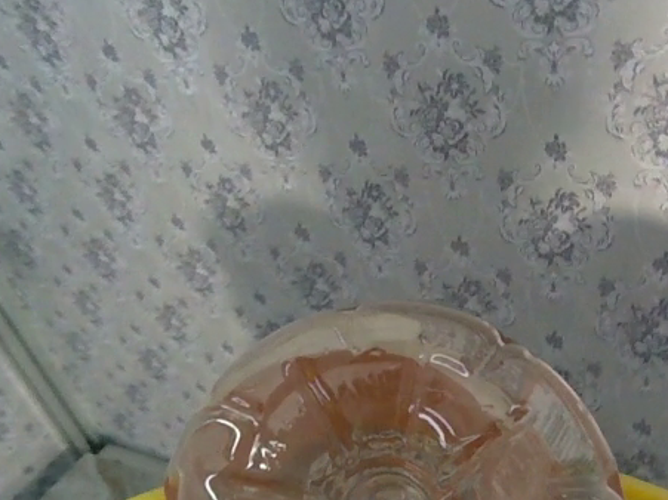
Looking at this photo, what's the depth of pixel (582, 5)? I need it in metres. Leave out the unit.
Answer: 0.26
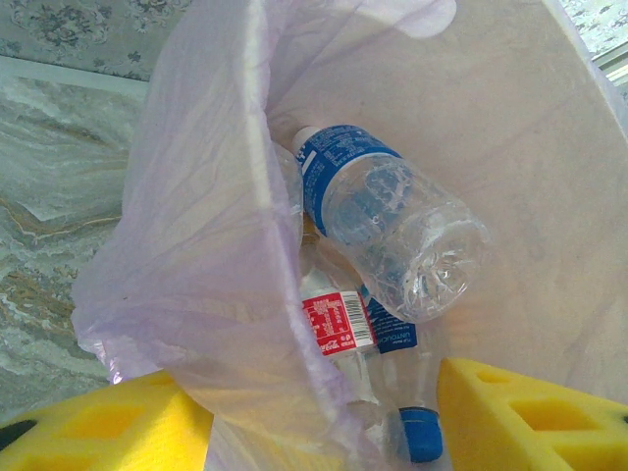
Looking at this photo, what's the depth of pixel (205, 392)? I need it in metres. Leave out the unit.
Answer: 0.07
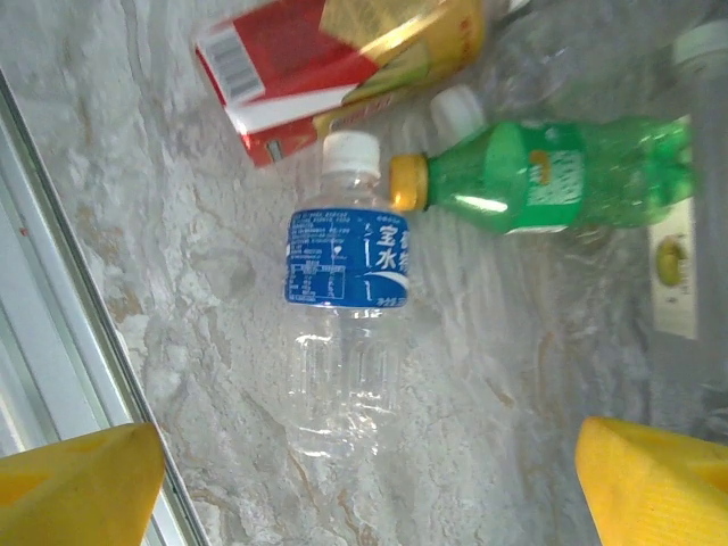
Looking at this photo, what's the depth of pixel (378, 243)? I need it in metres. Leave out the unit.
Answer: 0.21
